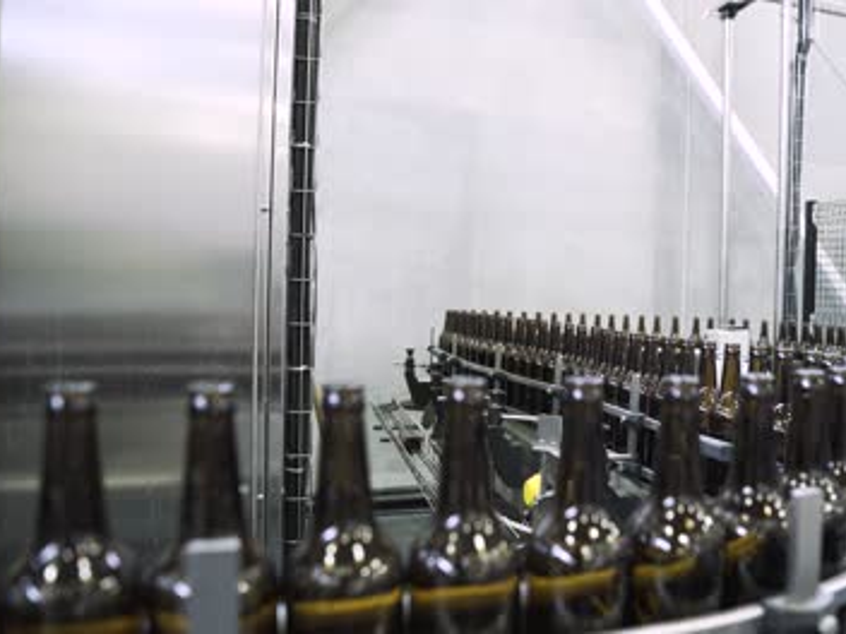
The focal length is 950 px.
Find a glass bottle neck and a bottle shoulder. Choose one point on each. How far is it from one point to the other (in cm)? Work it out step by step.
Glass bottle neck: at (342, 471), depth ≈ 55.6 cm
Bottle shoulder: at (73, 582), depth ≈ 48.2 cm
Offset across the image ≈ 13.0 cm
Depth offset = 55.6 - 48.2 = 7.4 cm
Straight-line distance = √(offset across the image² + depth offset²) = √(13.0² + 7.4²) = 15.0 cm
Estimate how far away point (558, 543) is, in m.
0.588
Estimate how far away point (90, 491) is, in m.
0.494
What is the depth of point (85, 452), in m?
0.487
